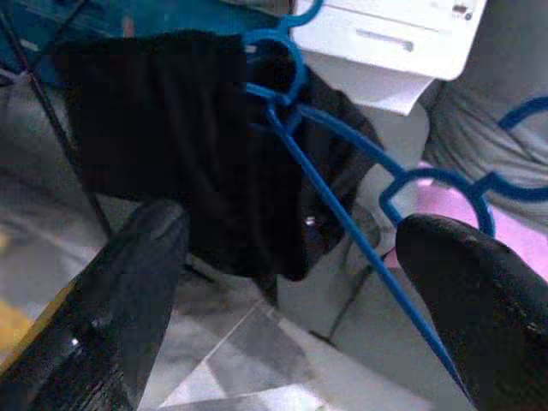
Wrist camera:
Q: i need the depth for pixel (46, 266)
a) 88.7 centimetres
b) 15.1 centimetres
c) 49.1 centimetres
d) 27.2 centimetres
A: a
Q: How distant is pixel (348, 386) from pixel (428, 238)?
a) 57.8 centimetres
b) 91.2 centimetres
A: b
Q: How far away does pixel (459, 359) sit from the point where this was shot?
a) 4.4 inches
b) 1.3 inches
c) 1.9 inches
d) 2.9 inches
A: d
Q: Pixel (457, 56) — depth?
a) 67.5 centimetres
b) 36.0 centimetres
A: a
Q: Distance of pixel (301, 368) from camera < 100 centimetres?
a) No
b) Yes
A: b
